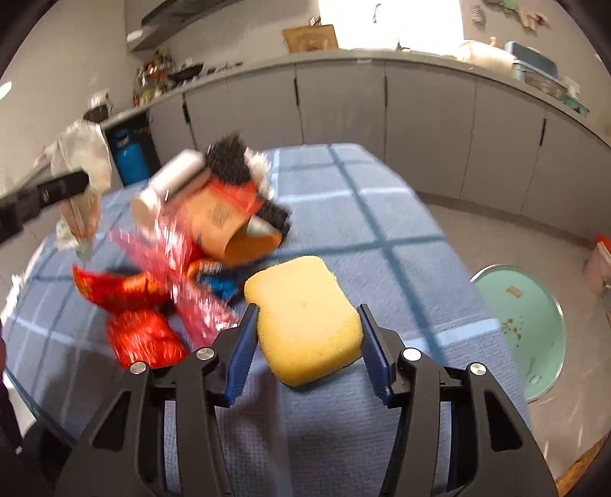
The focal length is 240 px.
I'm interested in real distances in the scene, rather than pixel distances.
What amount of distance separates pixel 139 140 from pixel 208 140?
75.5 cm

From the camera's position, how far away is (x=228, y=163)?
209 millimetres

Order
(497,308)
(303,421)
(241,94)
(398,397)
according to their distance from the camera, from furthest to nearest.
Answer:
(241,94)
(497,308)
(303,421)
(398,397)

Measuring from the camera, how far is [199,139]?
134.6 centimetres

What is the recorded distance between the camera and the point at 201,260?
0.166 meters

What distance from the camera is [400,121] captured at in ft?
2.917

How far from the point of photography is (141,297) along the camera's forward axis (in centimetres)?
14.7

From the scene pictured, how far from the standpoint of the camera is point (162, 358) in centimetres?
11.3

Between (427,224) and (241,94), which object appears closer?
(427,224)

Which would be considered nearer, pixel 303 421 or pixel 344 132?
pixel 303 421

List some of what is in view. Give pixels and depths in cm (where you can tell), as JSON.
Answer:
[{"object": "round green stool", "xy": [530, 325]}, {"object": "yellow sponge", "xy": [302, 306], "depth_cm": 11.8}]

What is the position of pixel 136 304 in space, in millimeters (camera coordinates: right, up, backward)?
(-131, -41, -144)

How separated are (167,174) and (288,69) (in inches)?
41.68

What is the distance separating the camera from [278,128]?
1.132 metres

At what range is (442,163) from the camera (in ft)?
3.061

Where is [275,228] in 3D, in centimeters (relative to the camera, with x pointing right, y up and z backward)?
(-2.9, 2.2, -21.9)

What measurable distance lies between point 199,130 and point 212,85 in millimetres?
342

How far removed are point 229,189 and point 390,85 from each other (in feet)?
3.254
